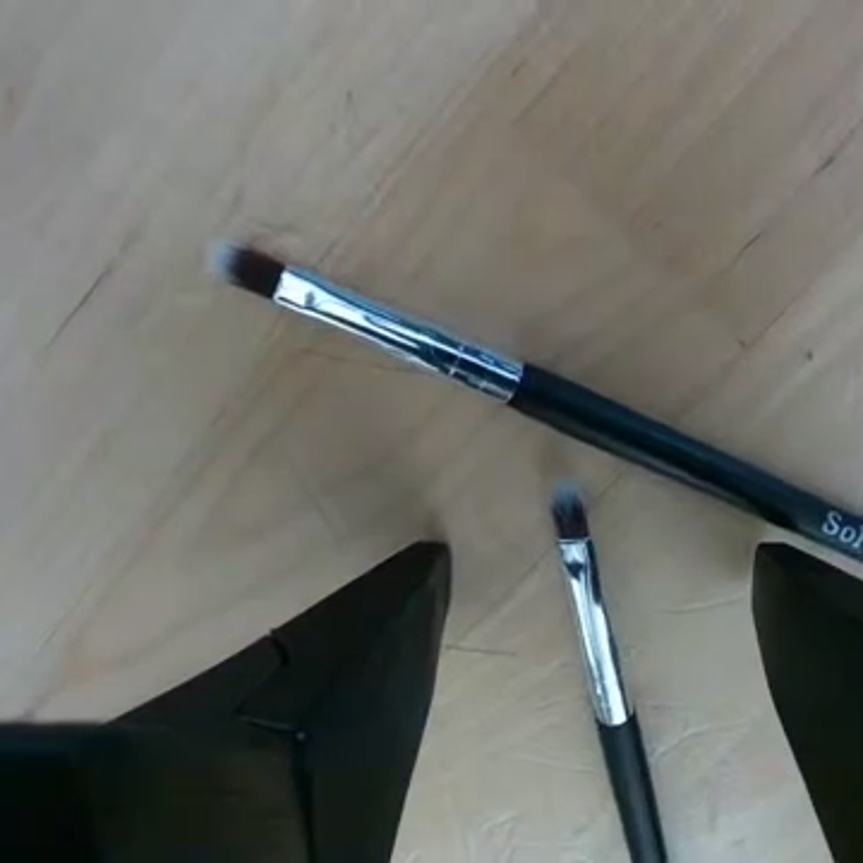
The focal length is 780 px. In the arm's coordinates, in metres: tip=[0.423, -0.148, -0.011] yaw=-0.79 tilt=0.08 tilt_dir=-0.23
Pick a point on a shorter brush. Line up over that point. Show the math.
Shorter brush: pixel (593, 648)
Spot straight below the gripper: (594, 574)
Error right in the image ≈ -0.001 m
Error up in the image ≈ -0.008 m
Image right, in the arm's axes = (cos(yaw), sin(yaw)) = (cos(-0.79), sin(-0.79)) = (0.704, -0.710)
Image up, in the arm's axes = (-sin(yaw), cos(yaw)) = (0.710, 0.704)
Move = error right · image right + error up · image up = -0.001 · (0.704, -0.710) + (-0.008) · (0.710, 0.704) = (-0.006, -0.005) m
Target = tip + move = (0.423, -0.148) + (-0.006, -0.005) = (0.417, -0.153) m
Distance to move = √((-0.006)² + (-0.005)²) = 0.008 m
Lined up to begin with (within 0.02 m)? 0.008 < 0.02, so yes
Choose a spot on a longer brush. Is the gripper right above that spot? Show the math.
Longer brush: pixel (684, 444)
Spot straight below the gripper: (594, 574)
Error right in the image ≈ 0.010 m
Error up in the image ≈ 0.021 m
Image right, in the arm's axes = (cos(yaw), sin(yaw)) = (cos(-0.79), sin(-0.79)) = (0.704, -0.710)
Image up, in the arm's axes = (-sin(yaw), cos(yaw)) = (0.710, 0.704)
Move = error right · image right + error up · image up = 0.010 · (0.704, -0.710) + 0.021 · (0.710, 0.704) = (0.022, 0.008) m
Target = tip + move = (0.423, -0.148) + (0.022, 0.008) = (0.445, -0.140) m
Distance to move = √(0.022² + 0.008²) = 0.023 m
Lined up (within 0.02 m)? 0.023 ≥ 0.02, so no
